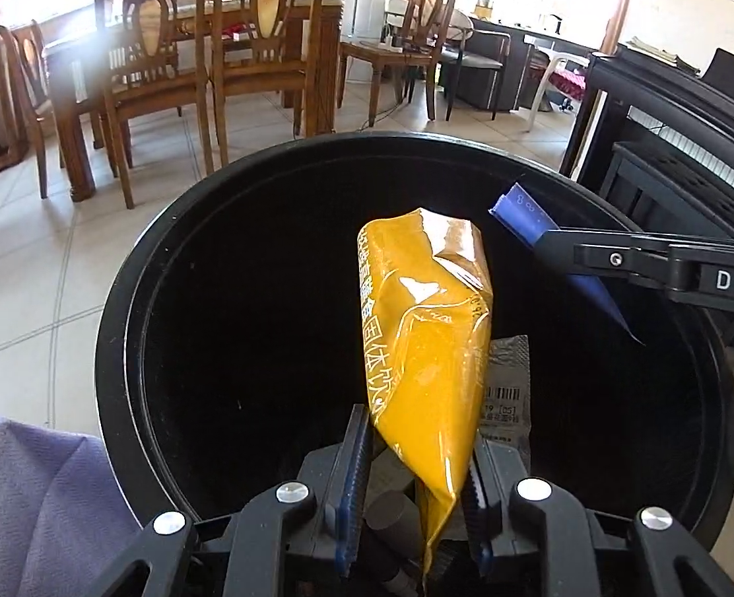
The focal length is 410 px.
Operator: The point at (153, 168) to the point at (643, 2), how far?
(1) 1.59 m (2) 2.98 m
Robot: 2
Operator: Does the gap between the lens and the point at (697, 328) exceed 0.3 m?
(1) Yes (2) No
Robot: 2
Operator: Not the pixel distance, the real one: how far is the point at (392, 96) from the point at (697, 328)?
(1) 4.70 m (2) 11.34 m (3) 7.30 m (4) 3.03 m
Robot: 4
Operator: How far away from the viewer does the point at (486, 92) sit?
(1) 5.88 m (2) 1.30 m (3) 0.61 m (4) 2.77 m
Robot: 4
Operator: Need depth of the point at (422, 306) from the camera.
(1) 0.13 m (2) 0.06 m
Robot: 1
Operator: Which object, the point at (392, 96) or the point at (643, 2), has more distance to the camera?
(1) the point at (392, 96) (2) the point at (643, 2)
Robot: 1
